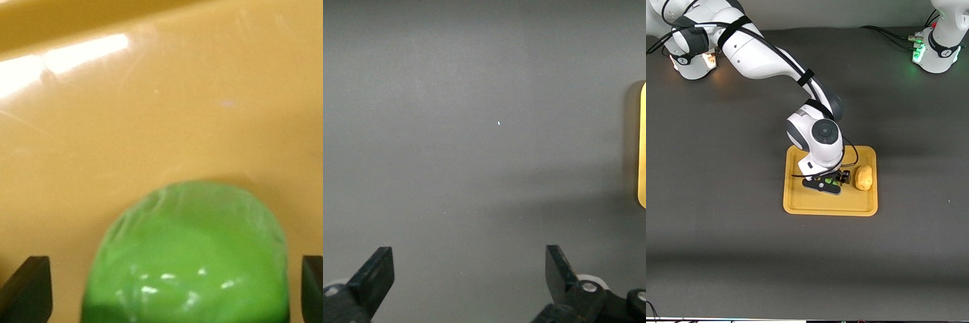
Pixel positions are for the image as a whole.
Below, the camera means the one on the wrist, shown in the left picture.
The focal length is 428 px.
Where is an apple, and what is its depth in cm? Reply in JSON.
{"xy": [187, 278], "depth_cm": 11.9}
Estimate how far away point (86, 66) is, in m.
0.18
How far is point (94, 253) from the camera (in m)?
0.18
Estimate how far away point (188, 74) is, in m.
0.17
